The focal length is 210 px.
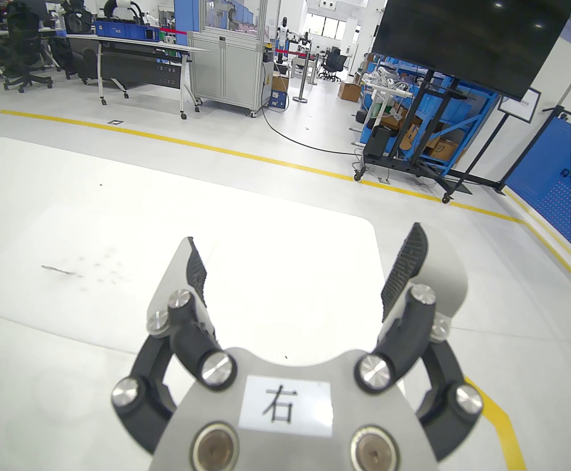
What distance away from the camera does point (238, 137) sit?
2462 millimetres

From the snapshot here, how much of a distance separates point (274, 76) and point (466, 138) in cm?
290.6

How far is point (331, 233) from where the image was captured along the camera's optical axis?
17.07 inches

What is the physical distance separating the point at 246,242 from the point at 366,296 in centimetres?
21.7

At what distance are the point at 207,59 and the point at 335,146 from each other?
2051 mm

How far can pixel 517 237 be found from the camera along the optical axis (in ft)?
5.891

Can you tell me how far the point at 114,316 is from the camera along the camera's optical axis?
0.251 metres

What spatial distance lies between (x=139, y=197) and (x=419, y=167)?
254.9 centimetres

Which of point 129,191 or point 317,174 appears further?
point 317,174

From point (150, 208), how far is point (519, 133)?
3.355 metres

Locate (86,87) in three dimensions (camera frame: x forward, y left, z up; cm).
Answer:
(281.2, 298.5, 200.8)

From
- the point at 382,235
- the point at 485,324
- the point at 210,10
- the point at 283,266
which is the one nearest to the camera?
the point at 283,266

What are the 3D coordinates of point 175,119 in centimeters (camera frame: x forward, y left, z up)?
(247.0, 136.8, 125.9)

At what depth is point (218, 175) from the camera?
1813mm

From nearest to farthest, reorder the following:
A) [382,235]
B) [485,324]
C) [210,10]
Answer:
[485,324] < [382,235] < [210,10]

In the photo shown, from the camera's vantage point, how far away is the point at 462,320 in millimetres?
1101

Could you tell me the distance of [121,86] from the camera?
2645 millimetres

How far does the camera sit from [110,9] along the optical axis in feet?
7.915

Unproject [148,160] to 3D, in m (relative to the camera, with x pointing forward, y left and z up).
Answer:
(1.777, 1.217, 0.558)

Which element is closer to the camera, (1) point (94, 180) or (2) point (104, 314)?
(2) point (104, 314)

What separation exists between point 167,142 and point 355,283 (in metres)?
2.345

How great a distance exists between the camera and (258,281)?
12.77 inches

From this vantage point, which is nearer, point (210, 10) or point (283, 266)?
point (283, 266)
